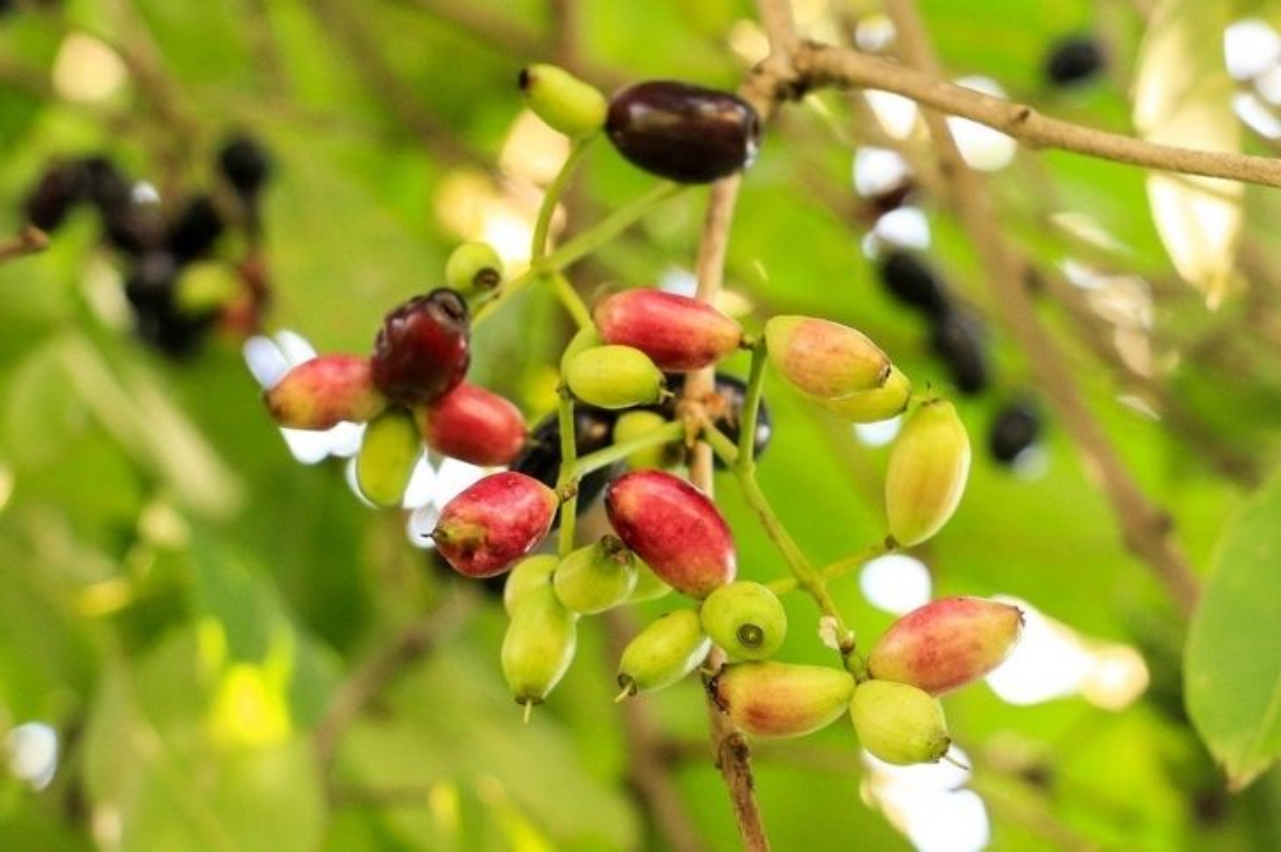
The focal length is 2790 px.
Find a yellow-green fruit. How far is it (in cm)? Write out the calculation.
Location: (926, 472)
Opposite edges: (907, 546), (945, 400)
Span in pixels = √((945 − 907)² + (546 − 400)²) = 151 px
Physical span ≈ 1.9 cm
Distance = focal length × physical span / span in pixels = 2790 × 1.9 / 151 = 35.1 cm
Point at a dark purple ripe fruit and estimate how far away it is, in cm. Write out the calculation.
Location: (683, 131)
Opposite edges: (606, 118), (759, 143)
Span in pixels = √((759 − 606)² + (143 − 118)²) = 155 px
Physical span ≈ 2.2 cm
Distance = focal length × physical span / span in pixels = 2790 × 2.2 / 155 = 39.6 cm
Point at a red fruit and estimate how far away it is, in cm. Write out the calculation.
Location: (945, 643)
Opposite edges: (868, 666), (1021, 620)
Span in pixels = √((1021 − 868)² + (666 − 620)²) = 160 px
Physical span ≈ 1.9 cm
Distance = focal length × physical span / span in pixels = 2790 × 1.9 / 160 = 33.1 cm
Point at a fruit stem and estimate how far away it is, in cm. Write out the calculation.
Location: (567, 470)
Opposite edges: (563, 386), (567, 555)
Span in pixels = √((567 − 563)² + (555 − 386)²) = 169 px
Physical span ≈ 2.1 cm
Distance = focal length × physical span / span in pixels = 2790 × 2.1 / 169 = 34.7 cm
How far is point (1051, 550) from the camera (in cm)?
73.2
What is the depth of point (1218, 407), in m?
0.739
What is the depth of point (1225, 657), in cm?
40.6
